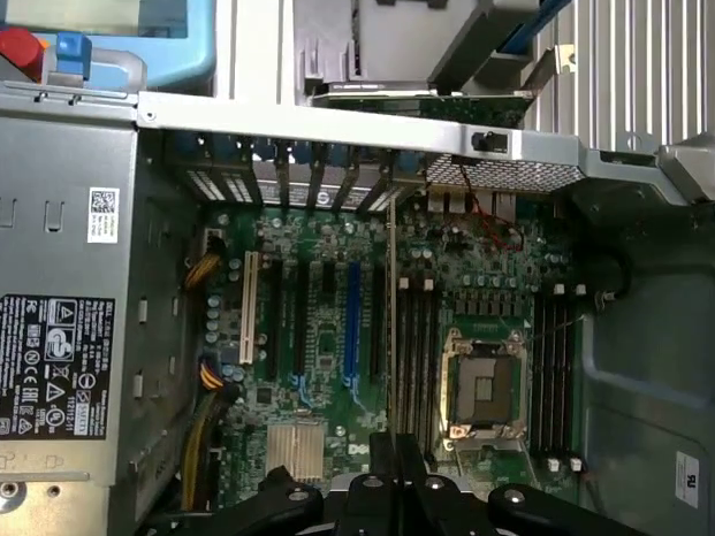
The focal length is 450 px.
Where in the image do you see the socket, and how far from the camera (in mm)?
[485,387], 382 mm

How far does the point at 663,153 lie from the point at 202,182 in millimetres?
279

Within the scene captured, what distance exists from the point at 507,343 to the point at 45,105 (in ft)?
1.150

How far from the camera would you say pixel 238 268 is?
35.5 cm

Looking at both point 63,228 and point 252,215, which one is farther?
point 252,215

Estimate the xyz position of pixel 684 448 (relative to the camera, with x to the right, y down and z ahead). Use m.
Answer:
(0.213, 0.117, 0.289)

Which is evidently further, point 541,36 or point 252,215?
point 541,36

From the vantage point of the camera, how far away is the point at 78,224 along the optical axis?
8.12 inches

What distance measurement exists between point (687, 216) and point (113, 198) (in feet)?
1.095

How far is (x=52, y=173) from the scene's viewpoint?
206mm

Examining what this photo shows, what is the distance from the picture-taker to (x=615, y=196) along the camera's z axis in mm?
306

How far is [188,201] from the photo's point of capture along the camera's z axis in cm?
31.7

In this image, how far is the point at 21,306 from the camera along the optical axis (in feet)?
0.657

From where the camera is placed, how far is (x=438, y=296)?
0.374 meters

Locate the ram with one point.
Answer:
[390,318]

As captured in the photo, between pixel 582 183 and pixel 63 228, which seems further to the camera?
pixel 582 183

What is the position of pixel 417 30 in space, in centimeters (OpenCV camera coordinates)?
(5.4, -21.3, 40.7)

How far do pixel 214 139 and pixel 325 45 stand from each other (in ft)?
0.666

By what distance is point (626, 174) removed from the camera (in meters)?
0.261
